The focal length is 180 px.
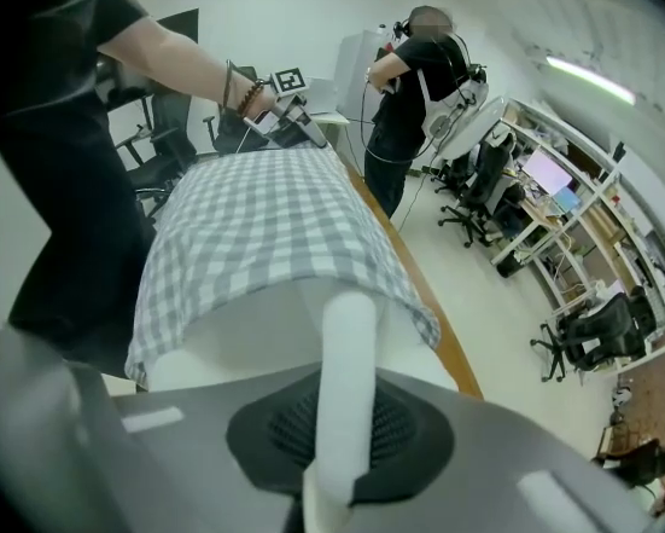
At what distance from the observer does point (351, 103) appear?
1.250 m

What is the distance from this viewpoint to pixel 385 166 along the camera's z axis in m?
0.869

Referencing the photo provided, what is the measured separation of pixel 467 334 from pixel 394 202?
3.412 ft

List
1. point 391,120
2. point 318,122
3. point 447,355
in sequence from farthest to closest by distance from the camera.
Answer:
1. point 318,122
2. point 391,120
3. point 447,355

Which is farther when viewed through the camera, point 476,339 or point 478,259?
point 478,259

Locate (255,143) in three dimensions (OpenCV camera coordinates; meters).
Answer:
(-0.642, -0.997, 1.302)

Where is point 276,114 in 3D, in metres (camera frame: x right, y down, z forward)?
(-0.112, -0.290, 0.291)

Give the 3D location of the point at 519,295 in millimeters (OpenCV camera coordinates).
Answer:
(1860, 277, 1286)

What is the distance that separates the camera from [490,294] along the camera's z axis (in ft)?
4.119

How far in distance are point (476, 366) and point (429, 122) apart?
56.50 inches

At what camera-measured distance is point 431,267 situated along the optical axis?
134.3 centimetres

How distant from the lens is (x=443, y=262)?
1387 millimetres

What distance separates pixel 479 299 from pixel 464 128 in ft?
4.158

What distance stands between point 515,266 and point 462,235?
63.4 cm

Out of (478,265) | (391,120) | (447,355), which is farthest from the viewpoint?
(478,265)

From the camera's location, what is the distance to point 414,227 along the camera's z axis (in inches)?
62.95

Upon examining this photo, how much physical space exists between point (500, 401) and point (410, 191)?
2213mm

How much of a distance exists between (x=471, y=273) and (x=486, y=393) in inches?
38.88

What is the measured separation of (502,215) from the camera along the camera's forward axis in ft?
4.080

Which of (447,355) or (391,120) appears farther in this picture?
(391,120)

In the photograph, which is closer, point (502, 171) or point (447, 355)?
point (447, 355)

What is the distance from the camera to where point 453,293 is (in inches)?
48.14

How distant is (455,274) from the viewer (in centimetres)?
133.0
